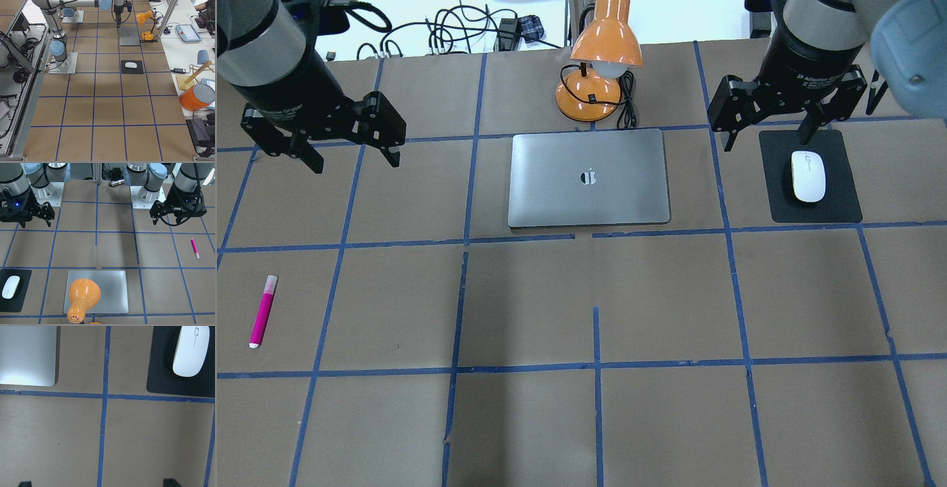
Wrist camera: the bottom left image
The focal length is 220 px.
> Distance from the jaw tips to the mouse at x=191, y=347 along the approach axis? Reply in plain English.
Moving straight along its axis, the tool tip reaches the level of the mouse at x=191, y=347 after 27.3 cm.
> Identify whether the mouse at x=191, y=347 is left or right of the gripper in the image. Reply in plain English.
With the gripper as reference, the mouse at x=191, y=347 sits to the right.
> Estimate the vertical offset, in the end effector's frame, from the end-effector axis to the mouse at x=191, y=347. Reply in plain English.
To line the gripper up with the mouse at x=191, y=347 in its own frame, it must move 14.4 cm up.
